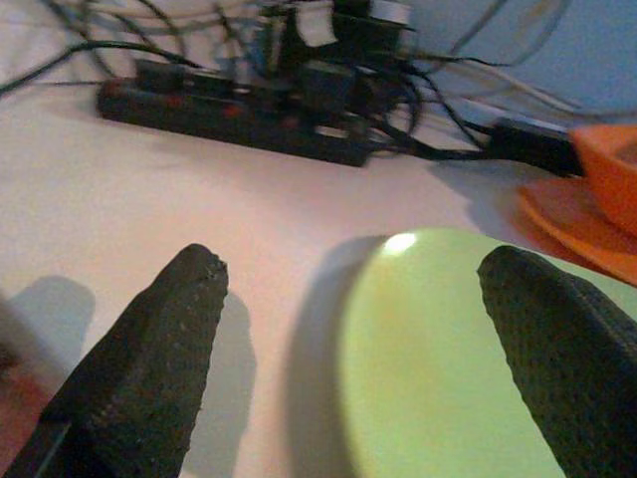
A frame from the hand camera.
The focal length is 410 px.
> distance camera the black power strip at [230, 105]
Report lengths in millimetres.
356 mm or so.
> Would pixel [67, 319] be farther from the viewpoint than pixel [578, 395]?
Yep
> depth of pixel [9, 260]
Report lengths in millimetres.
Around 192 mm.
